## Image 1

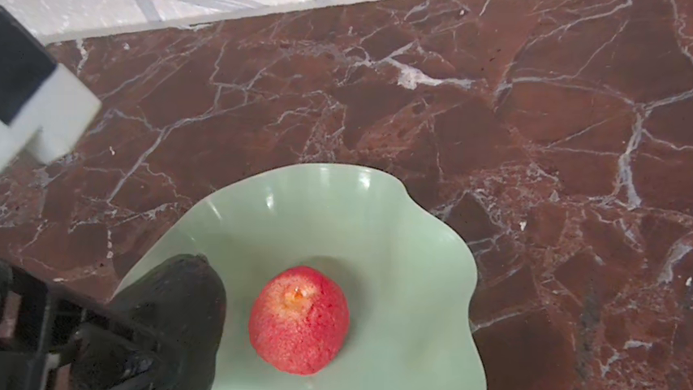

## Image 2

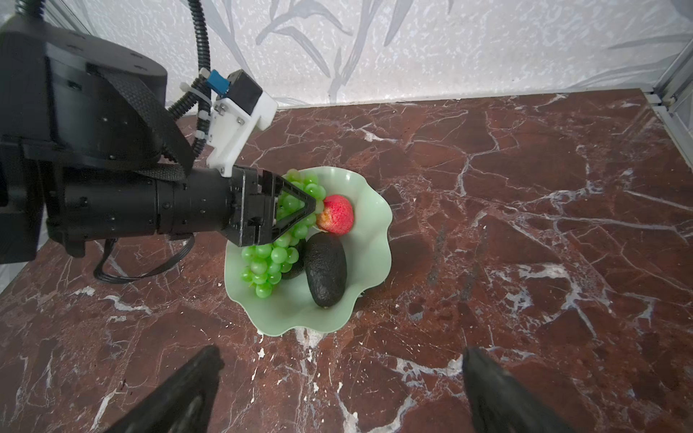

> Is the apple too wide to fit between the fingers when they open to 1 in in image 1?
Yes.
